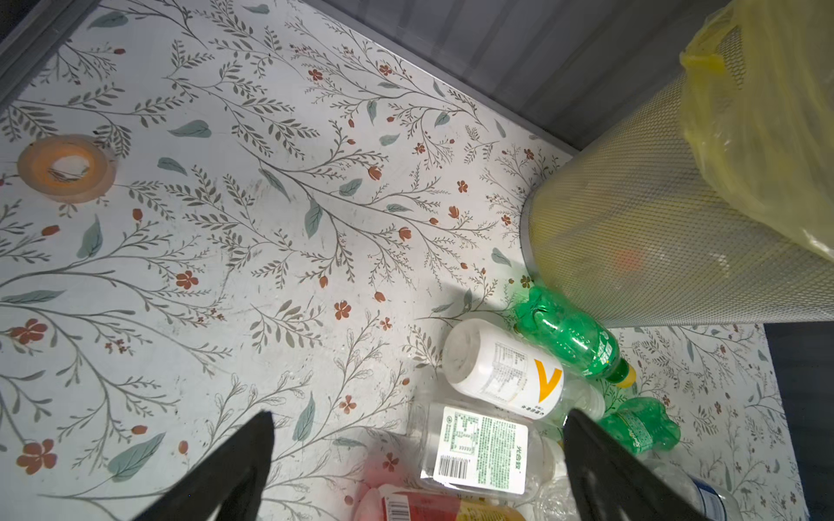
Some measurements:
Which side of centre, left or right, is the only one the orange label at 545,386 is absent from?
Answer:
Left
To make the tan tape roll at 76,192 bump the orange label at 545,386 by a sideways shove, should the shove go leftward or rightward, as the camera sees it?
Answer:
Rightward
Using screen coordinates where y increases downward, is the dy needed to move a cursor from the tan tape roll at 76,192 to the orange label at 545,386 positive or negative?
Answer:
Positive
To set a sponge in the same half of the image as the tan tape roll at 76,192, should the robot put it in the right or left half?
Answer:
Left
